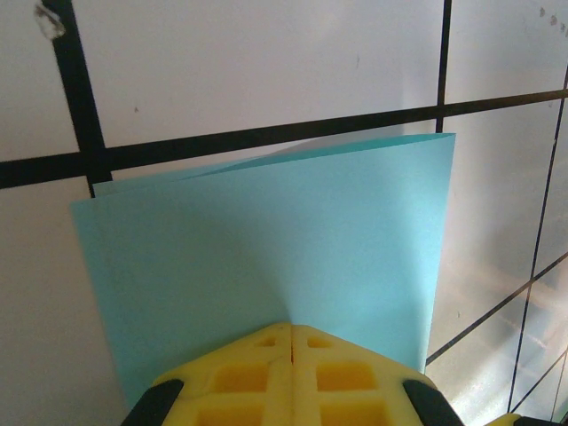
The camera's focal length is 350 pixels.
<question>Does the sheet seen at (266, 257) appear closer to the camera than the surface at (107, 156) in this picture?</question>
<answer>No.</answer>
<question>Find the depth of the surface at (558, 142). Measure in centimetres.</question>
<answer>It's about 17.3 cm away.</answer>
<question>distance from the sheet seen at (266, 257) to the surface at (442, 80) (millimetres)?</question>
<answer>roughly 78 mm</answer>
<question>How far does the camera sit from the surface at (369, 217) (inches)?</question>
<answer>3.9 in or so.</answer>
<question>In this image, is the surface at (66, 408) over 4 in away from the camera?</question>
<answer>No.</answer>
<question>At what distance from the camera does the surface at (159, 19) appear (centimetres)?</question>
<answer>The depth is 6.0 cm.</answer>
